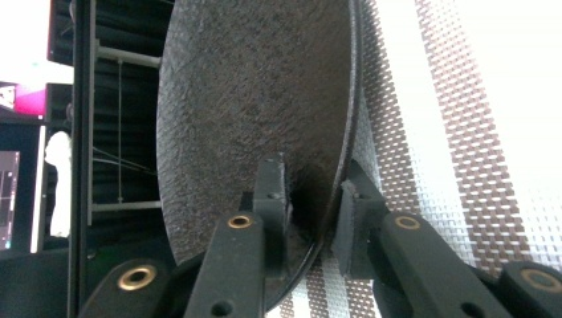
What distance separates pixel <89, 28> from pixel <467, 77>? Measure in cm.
121.2
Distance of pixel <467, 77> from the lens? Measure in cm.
7.3
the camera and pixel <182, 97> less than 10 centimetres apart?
no
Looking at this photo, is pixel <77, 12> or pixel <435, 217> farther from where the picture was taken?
pixel <77, 12>
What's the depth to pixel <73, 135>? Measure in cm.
82.6
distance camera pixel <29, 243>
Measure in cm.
105.6
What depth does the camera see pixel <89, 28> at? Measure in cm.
96.9
